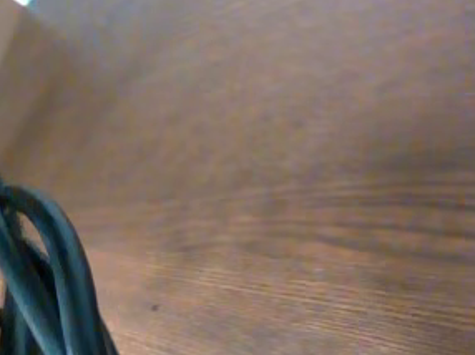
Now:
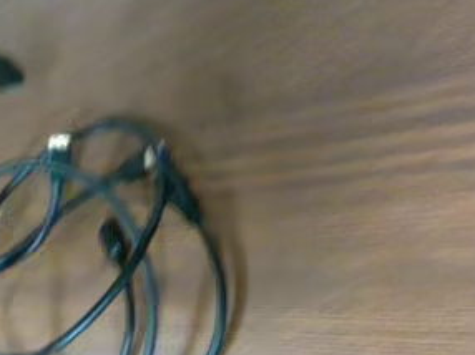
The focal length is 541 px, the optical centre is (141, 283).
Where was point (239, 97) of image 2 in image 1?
out of view
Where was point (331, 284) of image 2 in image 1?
out of view
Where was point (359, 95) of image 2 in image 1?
out of view
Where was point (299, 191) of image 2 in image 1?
out of view
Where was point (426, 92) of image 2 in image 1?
out of view
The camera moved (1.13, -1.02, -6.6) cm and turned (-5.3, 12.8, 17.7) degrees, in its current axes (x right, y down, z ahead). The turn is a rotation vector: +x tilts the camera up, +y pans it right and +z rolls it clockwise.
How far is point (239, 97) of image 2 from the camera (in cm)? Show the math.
In image 1: out of view, so can't triangulate
Estimated depth ≈ 29.1 cm
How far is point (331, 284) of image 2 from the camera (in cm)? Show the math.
In image 1: out of view, so can't triangulate
Estimated depth ≈ 25.0 cm
